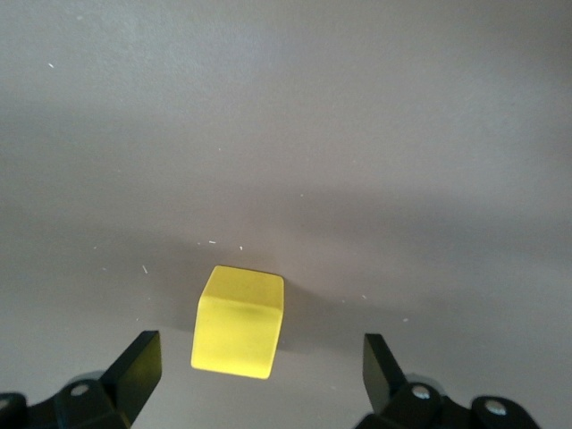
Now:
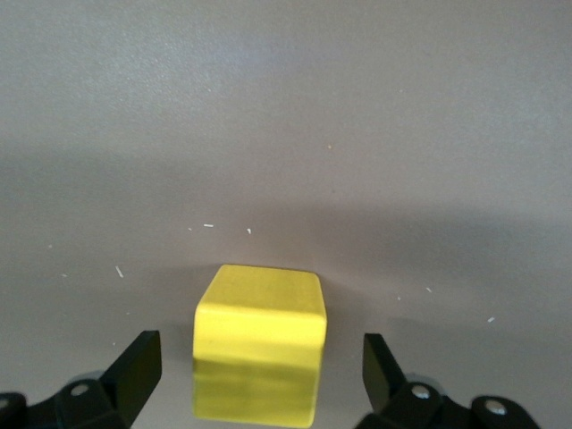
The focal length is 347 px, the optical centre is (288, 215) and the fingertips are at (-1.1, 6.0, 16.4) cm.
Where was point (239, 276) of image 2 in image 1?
[228, 276]
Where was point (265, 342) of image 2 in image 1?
[243, 324]
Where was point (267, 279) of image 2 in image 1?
[247, 279]
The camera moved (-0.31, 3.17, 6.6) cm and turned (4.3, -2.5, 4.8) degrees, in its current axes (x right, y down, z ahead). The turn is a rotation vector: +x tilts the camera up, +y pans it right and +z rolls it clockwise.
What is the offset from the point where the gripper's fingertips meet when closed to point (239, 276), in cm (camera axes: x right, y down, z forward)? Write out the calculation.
In image 1: (228, 276)
Lens distortion: small
With the camera's turn undone = (228, 276) rotated by (-4.3, 2.5, -4.8) degrees = (249, 307)
Disparity in y = 307 - 276 = 31 px
Pixels from centre = 307 - 215 = 92 px
Depth = (focal length * move down - pixels from centre * move ahead) / disparity = (347 * 3.17 - 92 * 6.6) / 31 = (1099.99 - 607.2) / 31 = 492.79 / 31 = 15.9 cm
Right of the camera = (x - centre x) * depth / focal length = (239 - 288) * 15.9 / 347 = -2.2 cm
Down from the camera = (y - centre y) * depth / focal length = (276 - 215) * 15.9 / 347 = 2.8 cm
Offset = (right, down, depth) - fingertips = (-2.2, 2.8, 15.9) - (-1.1, 6.0, 16.4) = (-1.1, -3.2, -0.5) cm
Is that point where the fingertips would close? no
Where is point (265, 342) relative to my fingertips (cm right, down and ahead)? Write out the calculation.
In image 1: (243, 324)
Lens distortion: small
With the camera's turn undone = (243, 324) rotated by (-4.3, 2.5, -4.8) degrees = (268, 356)
Disparity in y = 356 - 342 = 14 px
Pixels from centre = 356 - 215 = 141 px
Depth = (focal length * move down - pixels from centre * move ahead) / disparity = (347 * 3.17 - 141 * 6.6) / 14 = (1099.99 - 930.6) / 14 = 169.39 / 14 = 12.1 cm
Right of the camera = (x - centre x) * depth / focal length = (265 - 288) * 12.1 / 347 = -0.8 cm
Down from the camera = (y - centre y) * depth / focal length = (342 - 215) * 12.1 / 347 = 4.4 cm
Offset = (right, down, depth) - fingertips = (-0.8, 4.4, 12.1) - (-1.1, 6.0, 16.4) = (0.3, -1.6, -4.3) cm
Is that point where the fingertips would close? no
